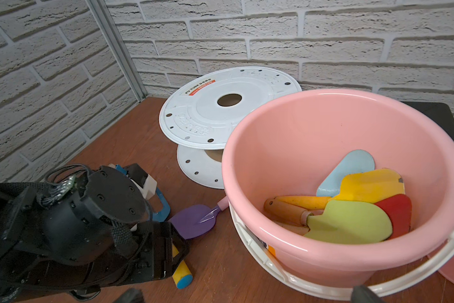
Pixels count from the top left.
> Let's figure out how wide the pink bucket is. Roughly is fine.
Around 20 cm across.
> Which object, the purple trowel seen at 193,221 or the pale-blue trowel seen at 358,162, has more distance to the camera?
The purple trowel sits farther back.
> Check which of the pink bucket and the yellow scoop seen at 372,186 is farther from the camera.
The pink bucket is the more distant one.
